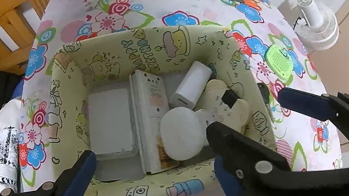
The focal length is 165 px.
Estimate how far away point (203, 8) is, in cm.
31.5
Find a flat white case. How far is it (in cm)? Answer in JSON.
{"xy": [111, 120], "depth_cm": 18.4}
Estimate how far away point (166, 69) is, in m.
0.214
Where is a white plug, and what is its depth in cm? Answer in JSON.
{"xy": [191, 85], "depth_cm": 18.3}
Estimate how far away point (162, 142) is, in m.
0.175
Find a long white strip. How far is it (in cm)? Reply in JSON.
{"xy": [150, 119], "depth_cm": 17.9}
